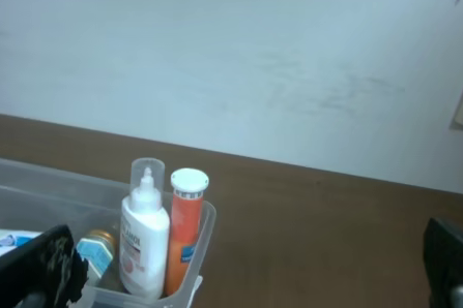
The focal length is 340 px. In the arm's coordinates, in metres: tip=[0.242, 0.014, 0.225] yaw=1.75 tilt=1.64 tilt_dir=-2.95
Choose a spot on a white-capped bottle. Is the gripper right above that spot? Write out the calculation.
White-capped bottle: at (146, 220)
Going straight down, the gripper lands: below the picture
Error right in the picture: about -0.065 m
Error up in the picture: about 0.174 m
Picture right, in the arm's axes = (cos(yaw), sin(yaw)) = (cos(1.75), sin(1.75)) = (-0.178, 0.984)
Picture up, in the arm's axes = (-sin(yaw), cos(yaw)) = (-0.984, -0.178)
Move = error right * picture right + error up * picture up = -0.065 * (-0.178, 0.984) + 0.174 * (-0.984, -0.178) = (-0.160, -0.095) m
Goal = tip + move = (0.242, 0.014) + (-0.160, -0.095) = (0.082, -0.081) m
Length of the move = sqrt((-0.160)^2 + (-0.095)^2) = 0.186 m
Lined up (within 0.02 m)? 0.186 >= 0.02, so no
